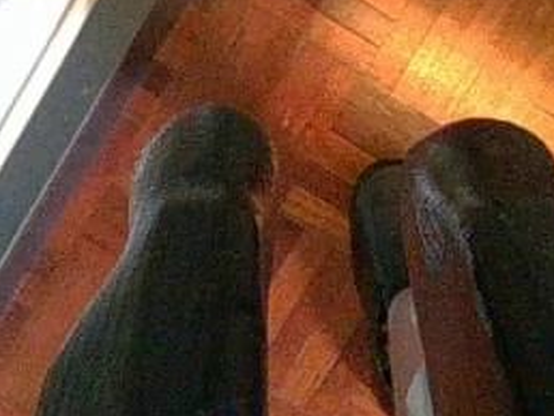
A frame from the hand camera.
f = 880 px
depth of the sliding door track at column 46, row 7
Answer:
roughly 54.9 cm
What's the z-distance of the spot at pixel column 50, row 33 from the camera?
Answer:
roughly 55.6 cm
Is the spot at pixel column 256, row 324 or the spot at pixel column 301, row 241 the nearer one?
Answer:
the spot at pixel column 256, row 324
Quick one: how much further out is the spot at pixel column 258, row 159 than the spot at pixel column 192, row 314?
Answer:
roughly 2.9 cm
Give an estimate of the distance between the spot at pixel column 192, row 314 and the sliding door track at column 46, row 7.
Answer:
roughly 52.0 cm
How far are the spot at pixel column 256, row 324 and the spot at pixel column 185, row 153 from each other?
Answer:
roughly 2.6 cm
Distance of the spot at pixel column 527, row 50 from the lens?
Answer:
roughly 65.5 cm
